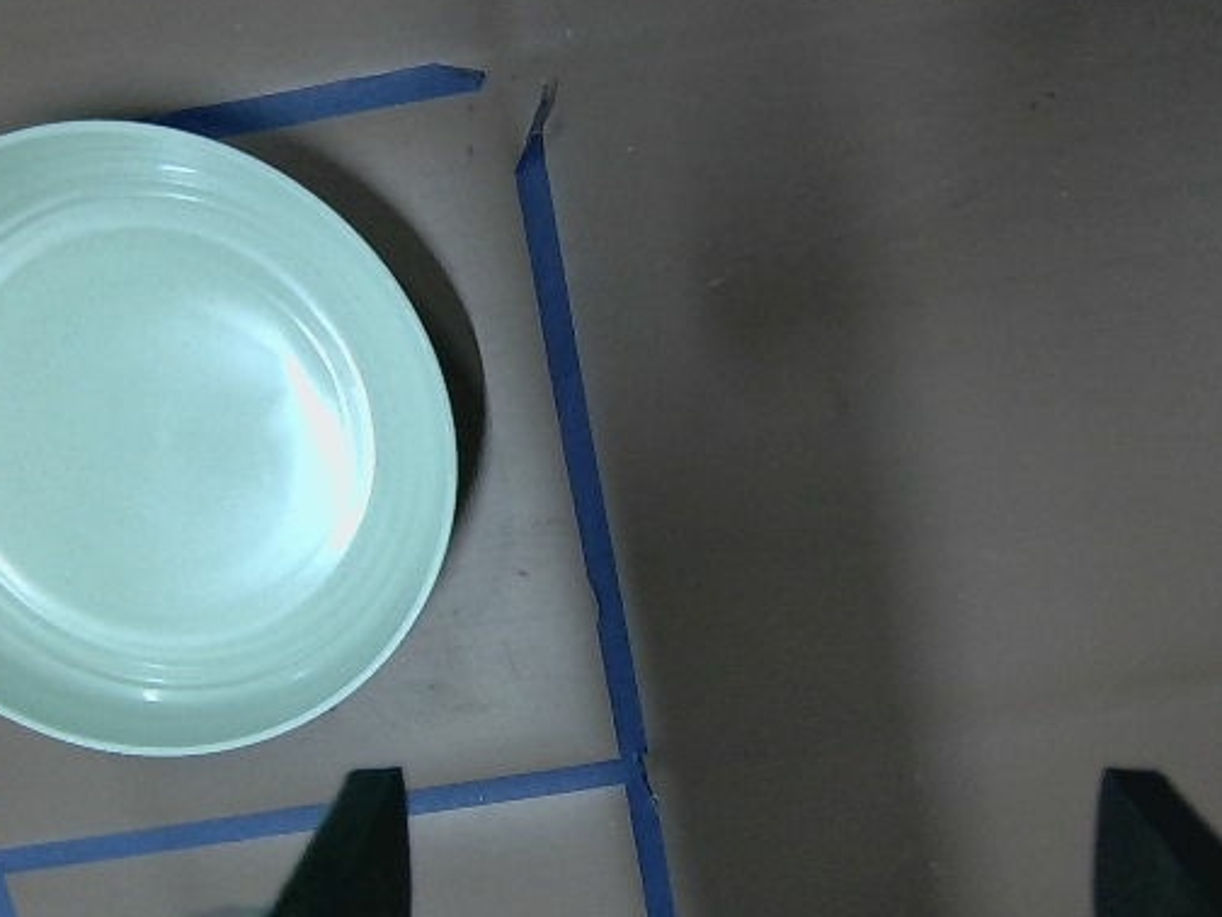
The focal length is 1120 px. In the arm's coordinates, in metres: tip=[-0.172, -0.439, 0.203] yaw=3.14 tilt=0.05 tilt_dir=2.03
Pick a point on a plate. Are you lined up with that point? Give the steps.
Plate: at (156, 442)
Where the gripper would land: (662, 510)
Gap right in the picture ≈ -0.162 m
Gap up in the picture ≈ 0.027 m
Picture right, in the arm's axes = (cos(yaw), sin(yaw)) = (cos(3.14), sin(3.14)) = (-1.000, 0.002)
Picture up, in the arm's axes = (-sin(yaw), cos(yaw)) = (-0.002, -1.000)
Move = gap right · picture right + gap up · picture up = -0.162 · (-1.000, 0.002) + 0.027 · (-0.002, -1.000) = (0.162, -0.027) m
Target = tip + move = (-0.172, -0.439) + (0.162, -0.027) = (-0.010, -0.466) m
Length of the move = √(0.162² + (-0.027)²) = 0.164 m
Lined up (within 0.02 m)? 0.164 ≥ 0.02, so no
